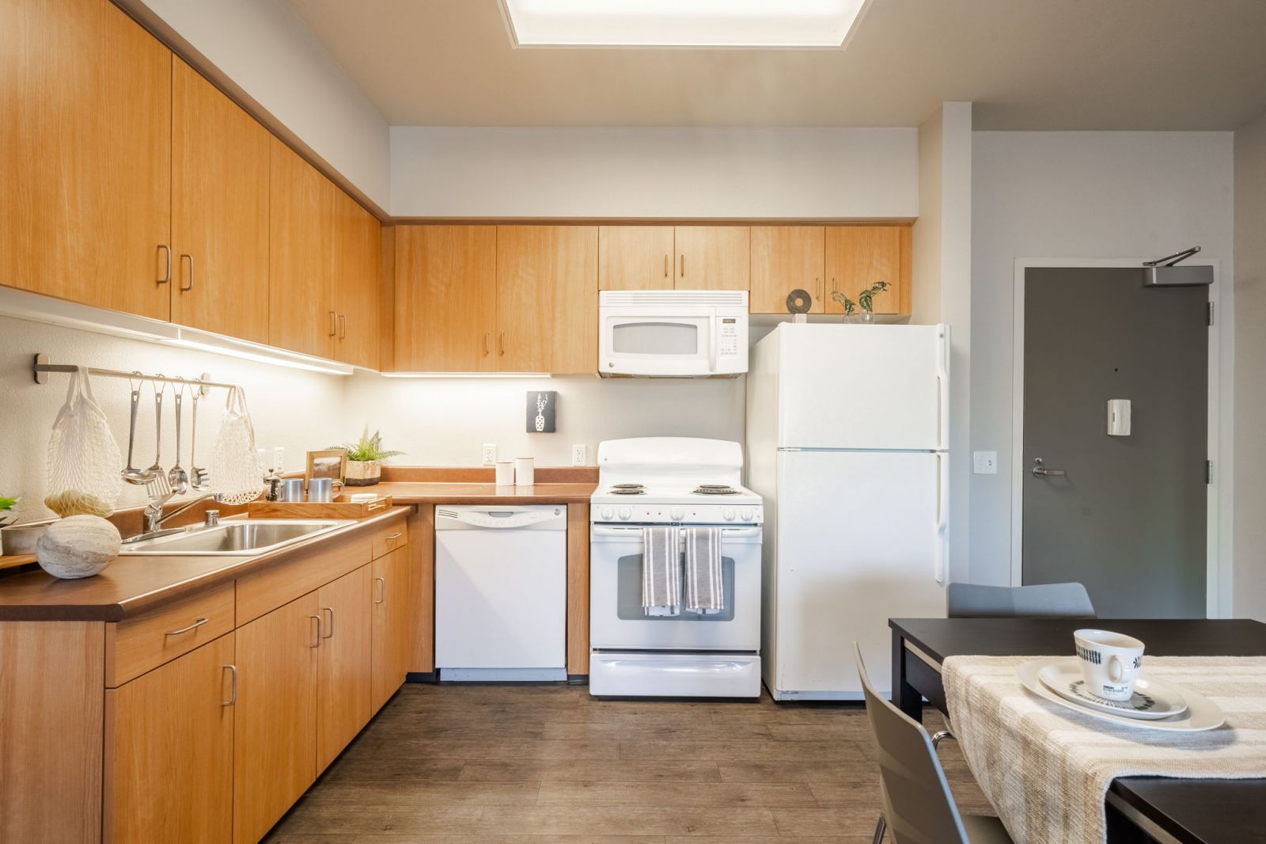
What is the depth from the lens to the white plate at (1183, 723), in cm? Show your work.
Edge pixels: (1018, 679), (1226, 721)
Real span across the line of sight ~ 32.6 cm
Span in the image = sqrt((1226 - 1018)**2 + (721 - 679)**2) = 212 px
Focal length ~ 610 px
Distance = focal length * real span / span in the image = 610 * 32.6 / 212 = 93.8 cm
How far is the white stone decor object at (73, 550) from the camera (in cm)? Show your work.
Edge pixels: (36, 547), (121, 547)
Real span across the line of sight ~ 18.9 cm
Span in the image = 121 - 36 = 85 px
Distance = focal length * real span / span in the image = 610 * 18.9 / 85 = 135.6 cm
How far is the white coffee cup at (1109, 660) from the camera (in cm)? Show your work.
Edge pixels: (1110, 631), (1110, 700)
Real span across the line of sight ~ 11.0 cm
Span in the image = 700 - 631 = 69 px
Distance = focal length * real span / span in the image = 610 * 11.0 / 69 = 97.2 cm
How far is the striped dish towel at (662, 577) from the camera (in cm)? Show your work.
Edge pixels: (662, 526), (662, 616)
Real span across the line of sight ~ 38.9 cm
Span in the image = 616 - 526 = 90 px
Distance = focal length * real span / span in the image = 610 * 38.9 / 90 = 263.7 cm
